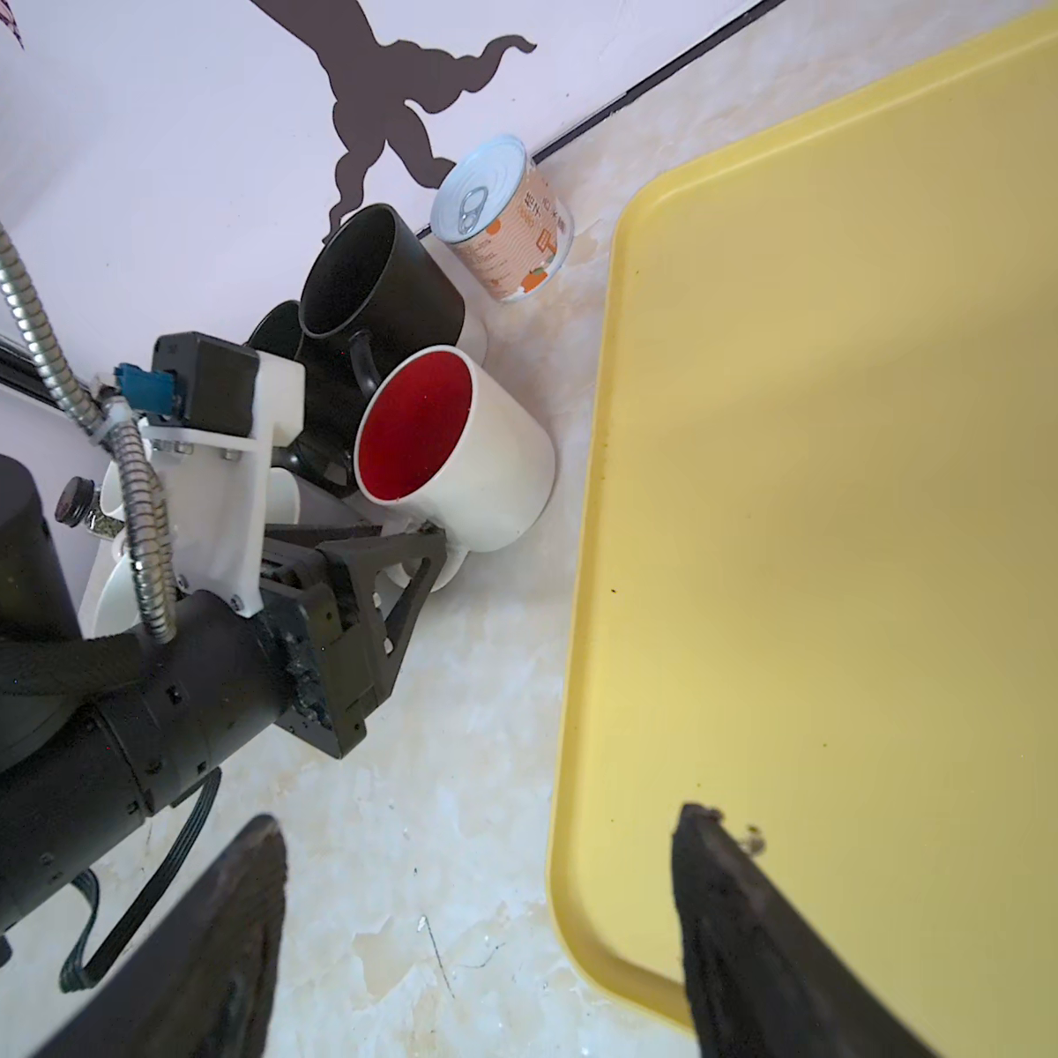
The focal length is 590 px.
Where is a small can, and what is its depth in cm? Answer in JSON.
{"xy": [501, 218], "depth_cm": 35.7}
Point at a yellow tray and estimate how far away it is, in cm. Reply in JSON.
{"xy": [959, 597], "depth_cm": 20.6}
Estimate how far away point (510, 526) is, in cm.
32.8
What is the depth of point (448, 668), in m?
0.338
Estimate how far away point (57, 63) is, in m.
0.467
